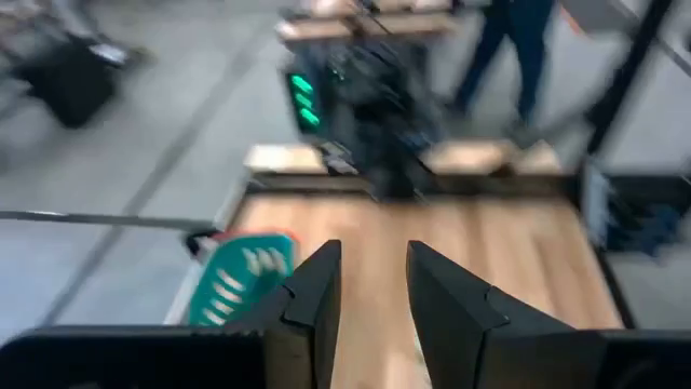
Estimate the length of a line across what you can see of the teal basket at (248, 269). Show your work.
Actual size ≈ 20.1 cm
Edges: (189, 313), (285, 235)
Apparent size = √((285 − 189)² + (313 − 235)²) = 124 px
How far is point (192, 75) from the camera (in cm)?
348.6
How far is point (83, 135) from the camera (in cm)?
295.3
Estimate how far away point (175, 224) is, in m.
2.075
